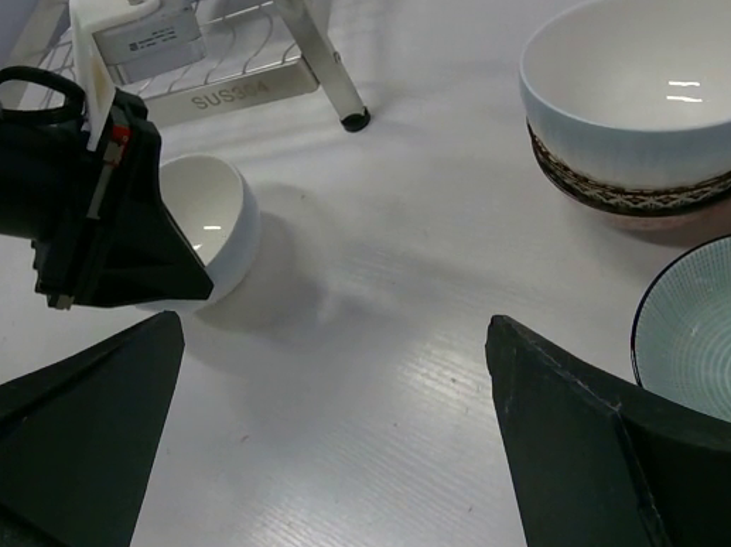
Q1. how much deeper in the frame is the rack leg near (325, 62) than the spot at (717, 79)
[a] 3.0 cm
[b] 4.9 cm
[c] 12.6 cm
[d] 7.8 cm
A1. c

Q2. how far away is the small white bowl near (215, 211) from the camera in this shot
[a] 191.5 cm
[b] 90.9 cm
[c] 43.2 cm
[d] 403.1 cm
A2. c

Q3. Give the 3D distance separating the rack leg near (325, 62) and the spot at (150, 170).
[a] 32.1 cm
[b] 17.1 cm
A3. b

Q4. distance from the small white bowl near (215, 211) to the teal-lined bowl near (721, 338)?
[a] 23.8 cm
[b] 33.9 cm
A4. b

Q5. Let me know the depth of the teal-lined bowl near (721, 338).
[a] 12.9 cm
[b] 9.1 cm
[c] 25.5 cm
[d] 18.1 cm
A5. c

